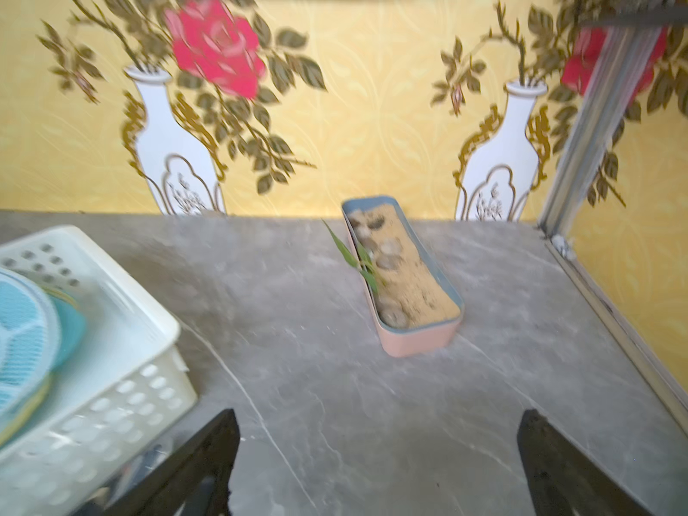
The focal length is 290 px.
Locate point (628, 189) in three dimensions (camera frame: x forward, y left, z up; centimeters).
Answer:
(35.5, -38.6, 8.7)

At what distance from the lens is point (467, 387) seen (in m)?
0.273

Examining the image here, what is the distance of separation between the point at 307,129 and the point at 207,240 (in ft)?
0.750

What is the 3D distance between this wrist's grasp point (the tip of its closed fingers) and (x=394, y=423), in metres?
0.183

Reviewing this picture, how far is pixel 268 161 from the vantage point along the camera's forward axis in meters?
0.508

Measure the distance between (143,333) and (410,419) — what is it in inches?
11.55

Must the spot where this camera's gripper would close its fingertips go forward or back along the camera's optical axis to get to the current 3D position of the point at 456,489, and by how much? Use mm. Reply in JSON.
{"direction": "forward", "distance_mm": 117}

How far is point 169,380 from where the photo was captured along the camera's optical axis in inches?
9.73

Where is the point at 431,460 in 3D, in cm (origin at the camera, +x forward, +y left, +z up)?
(22.8, -7.1, -15.3)

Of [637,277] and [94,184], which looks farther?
[94,184]

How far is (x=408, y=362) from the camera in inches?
11.68

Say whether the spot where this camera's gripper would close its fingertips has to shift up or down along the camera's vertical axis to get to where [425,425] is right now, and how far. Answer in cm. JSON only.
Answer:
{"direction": "down", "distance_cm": 8.6}

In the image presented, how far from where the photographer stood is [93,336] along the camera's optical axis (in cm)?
34.2

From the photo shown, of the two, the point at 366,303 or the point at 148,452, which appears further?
the point at 366,303

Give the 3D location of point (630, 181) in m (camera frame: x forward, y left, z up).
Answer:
(0.352, -0.386, 0.097)

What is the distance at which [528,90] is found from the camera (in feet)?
1.341

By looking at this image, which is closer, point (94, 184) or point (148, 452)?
point (148, 452)

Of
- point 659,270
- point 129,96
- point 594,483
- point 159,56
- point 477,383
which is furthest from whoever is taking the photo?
point 129,96

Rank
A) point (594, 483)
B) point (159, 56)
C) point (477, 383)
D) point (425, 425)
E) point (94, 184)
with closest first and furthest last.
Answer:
point (594, 483)
point (425, 425)
point (477, 383)
point (159, 56)
point (94, 184)

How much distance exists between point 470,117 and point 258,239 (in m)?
0.381

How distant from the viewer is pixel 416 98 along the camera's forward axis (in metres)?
0.432

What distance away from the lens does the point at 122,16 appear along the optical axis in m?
0.421

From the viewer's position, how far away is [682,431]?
23.6cm

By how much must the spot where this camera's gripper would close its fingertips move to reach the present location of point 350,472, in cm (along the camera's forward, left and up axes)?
(13.2, 0.5, -10.5)

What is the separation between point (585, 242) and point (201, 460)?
54.7 cm

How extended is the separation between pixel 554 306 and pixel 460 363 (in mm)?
169

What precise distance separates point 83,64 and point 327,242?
41.7cm
